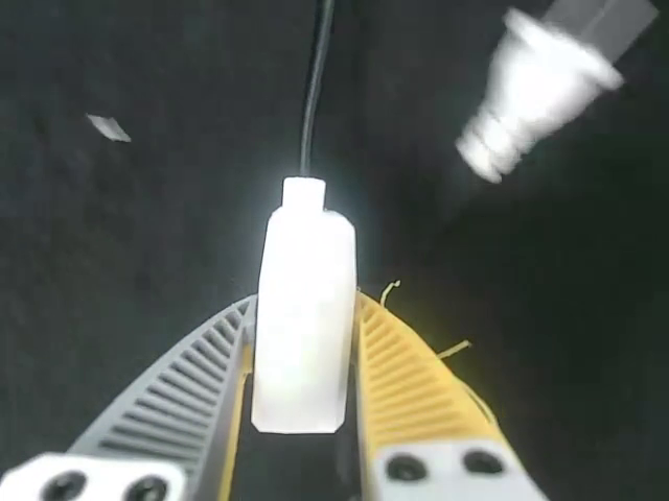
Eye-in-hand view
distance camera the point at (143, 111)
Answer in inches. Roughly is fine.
It's roughly 4 in from the lens.
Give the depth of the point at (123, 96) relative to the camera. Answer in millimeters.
I'd estimate 112 mm.
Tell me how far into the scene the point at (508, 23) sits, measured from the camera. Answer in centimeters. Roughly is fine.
The camera is 11 cm from the point at (508, 23).
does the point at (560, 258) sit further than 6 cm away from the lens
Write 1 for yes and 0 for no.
1
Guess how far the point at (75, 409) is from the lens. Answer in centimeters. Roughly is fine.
Approximately 16 cm.
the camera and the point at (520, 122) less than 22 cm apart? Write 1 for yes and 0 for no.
1
